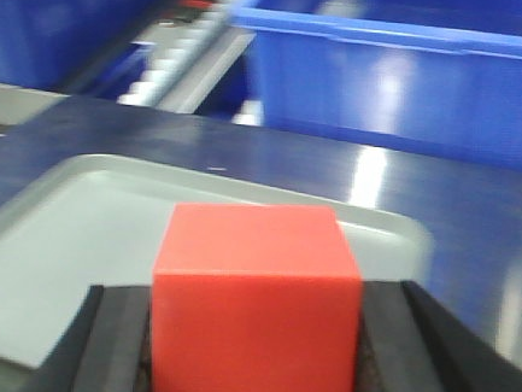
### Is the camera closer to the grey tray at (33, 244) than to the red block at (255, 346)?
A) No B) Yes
A) No

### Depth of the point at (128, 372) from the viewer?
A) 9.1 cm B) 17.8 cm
A) 9.1 cm

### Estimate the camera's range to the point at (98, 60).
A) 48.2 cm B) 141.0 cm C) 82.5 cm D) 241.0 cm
C) 82.5 cm

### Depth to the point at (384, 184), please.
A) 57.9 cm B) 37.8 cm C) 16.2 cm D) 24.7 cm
A) 57.9 cm

